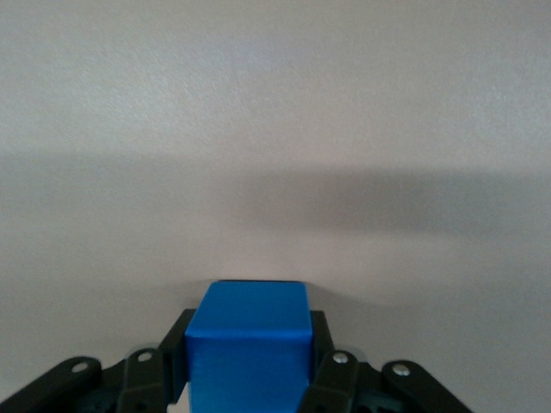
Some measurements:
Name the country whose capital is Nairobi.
Kenya

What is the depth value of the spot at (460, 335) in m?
approximately 0.176m

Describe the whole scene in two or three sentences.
A blue block sits between the black fingers of a gripper at the bottom of the view. Behind it is a plain, pale grey surface with soft shadows across it. Nothing else stands out in the scene.

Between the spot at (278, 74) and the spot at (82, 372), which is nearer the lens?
the spot at (82, 372)

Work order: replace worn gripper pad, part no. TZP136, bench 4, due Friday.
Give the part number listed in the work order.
TZP136

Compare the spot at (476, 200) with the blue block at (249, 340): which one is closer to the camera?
the blue block at (249, 340)

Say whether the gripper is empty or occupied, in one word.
Occupied

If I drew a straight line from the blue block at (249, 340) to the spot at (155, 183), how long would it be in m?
approximately 0.091m

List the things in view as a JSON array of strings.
["blue block", "black gripper fingers", "pale grey surface"]

